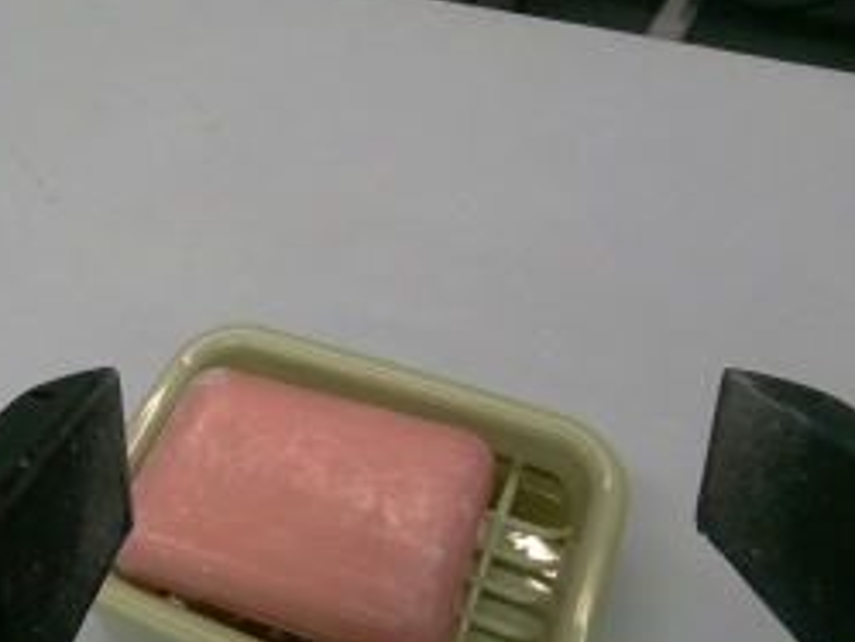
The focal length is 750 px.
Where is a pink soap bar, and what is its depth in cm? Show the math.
Location: (310, 496)
Edge pixels: (276, 627), (334, 401)
Apparent size = √((334 - 276)² + (627 - 401)²) = 233 px
Real size ≈ 5.1 cm
Depth = focal length · real size / apparent size = 750 · 5.1 / 233 = 16.4 cm
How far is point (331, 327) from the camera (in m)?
0.246
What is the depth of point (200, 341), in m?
0.205
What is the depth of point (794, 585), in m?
0.082
